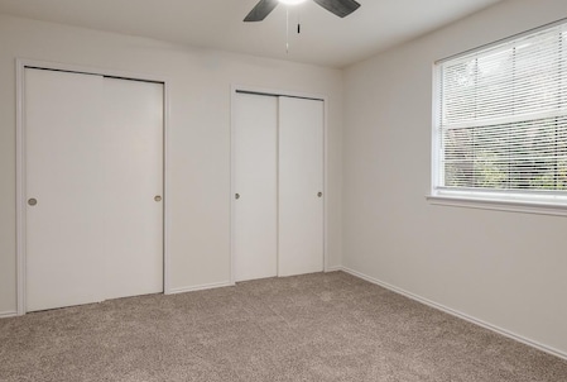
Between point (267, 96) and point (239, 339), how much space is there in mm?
2571

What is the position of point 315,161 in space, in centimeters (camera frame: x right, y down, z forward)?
(37, -36, 428)

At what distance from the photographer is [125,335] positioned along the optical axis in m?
2.55

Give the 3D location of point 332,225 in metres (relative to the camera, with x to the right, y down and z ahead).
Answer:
(0.60, 0.43, 4.43)

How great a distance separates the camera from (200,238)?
3581 mm

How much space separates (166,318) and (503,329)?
260 cm

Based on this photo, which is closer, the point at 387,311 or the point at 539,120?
the point at 539,120

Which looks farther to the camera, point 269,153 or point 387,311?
point 269,153

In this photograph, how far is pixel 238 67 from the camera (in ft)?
12.1

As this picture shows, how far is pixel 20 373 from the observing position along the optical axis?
6.64 feet

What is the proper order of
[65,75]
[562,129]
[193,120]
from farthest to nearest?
[193,120]
[65,75]
[562,129]

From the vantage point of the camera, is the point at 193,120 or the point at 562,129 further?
the point at 193,120

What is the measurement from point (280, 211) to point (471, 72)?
2291mm

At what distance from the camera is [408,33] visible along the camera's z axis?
3.24 metres

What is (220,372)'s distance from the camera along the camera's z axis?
6.95ft

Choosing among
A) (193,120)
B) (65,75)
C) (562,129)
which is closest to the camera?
(562,129)

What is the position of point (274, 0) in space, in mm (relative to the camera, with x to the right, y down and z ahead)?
(-56, -1109, 2017)

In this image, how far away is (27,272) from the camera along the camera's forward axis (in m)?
2.87

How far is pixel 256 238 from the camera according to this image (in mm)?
3979

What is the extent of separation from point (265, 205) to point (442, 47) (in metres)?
2.31

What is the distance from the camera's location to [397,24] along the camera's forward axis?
3036 mm

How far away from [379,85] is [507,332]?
98.7 inches

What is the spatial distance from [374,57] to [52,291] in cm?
390
